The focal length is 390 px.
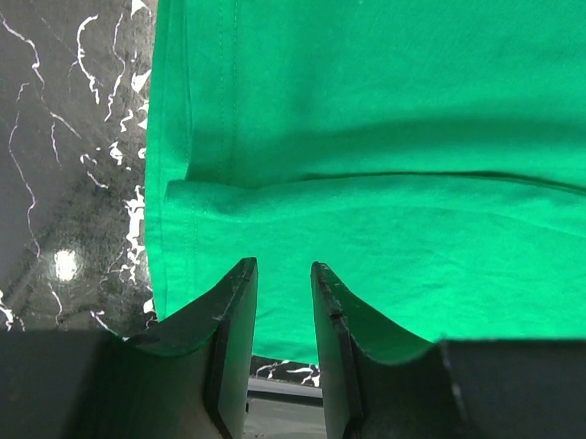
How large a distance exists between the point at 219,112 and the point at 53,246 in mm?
156

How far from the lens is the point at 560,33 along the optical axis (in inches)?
6.24

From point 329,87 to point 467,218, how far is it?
119 mm

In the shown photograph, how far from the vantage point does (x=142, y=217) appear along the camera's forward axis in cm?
23.5

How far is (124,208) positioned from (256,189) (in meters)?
0.097

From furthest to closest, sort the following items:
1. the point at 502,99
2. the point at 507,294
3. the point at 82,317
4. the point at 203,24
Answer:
1. the point at 82,317
2. the point at 507,294
3. the point at 502,99
4. the point at 203,24

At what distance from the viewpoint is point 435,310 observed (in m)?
0.291

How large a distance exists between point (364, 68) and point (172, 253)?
161 millimetres

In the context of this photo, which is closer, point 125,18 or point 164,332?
point 164,332

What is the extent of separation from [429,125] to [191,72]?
112 millimetres

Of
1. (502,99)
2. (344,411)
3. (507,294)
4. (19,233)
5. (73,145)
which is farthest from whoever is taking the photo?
(507,294)

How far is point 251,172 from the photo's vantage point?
0.645 feet

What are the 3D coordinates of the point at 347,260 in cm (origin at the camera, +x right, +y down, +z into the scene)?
(3.6, 2.7, 25.5)

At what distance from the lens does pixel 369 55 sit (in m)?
0.166

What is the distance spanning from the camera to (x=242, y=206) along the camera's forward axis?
0.175 metres

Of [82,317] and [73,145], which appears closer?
[73,145]

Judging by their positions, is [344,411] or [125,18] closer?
[344,411]

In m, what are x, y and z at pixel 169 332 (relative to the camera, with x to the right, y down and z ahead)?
(-0.024, 0.022, 0.077)

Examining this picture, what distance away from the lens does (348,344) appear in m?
0.073

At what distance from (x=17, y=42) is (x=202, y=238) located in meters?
0.133

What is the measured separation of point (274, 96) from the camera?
178 mm

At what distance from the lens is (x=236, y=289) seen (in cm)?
10.8

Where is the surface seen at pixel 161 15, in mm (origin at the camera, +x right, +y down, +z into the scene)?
(-54, -84, 159)
